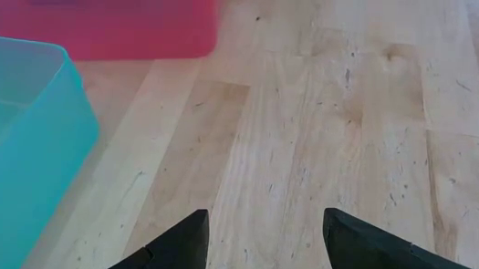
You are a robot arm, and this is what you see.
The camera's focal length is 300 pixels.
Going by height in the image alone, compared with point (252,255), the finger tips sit higher.
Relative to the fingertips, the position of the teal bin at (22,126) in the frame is higher.
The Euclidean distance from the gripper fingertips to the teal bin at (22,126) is 140 mm.
